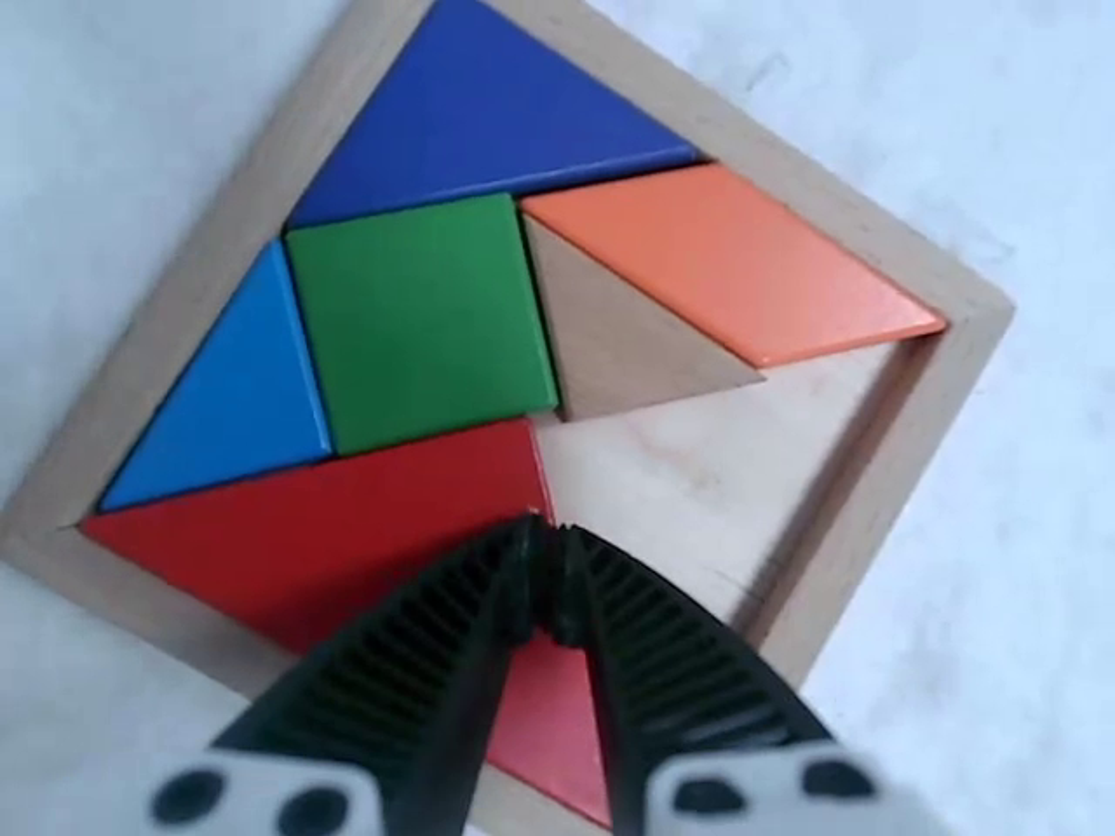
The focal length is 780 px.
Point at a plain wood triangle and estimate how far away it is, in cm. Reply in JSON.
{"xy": [610, 349], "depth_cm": 13.8}
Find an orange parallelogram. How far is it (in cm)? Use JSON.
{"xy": [730, 260], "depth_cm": 14.2}
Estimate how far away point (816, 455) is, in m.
0.150
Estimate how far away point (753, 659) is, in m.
0.096
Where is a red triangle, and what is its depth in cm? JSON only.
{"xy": [330, 540], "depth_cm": 13.3}
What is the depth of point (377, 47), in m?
0.137
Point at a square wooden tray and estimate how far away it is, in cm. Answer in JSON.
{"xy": [953, 366], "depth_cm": 14.9}
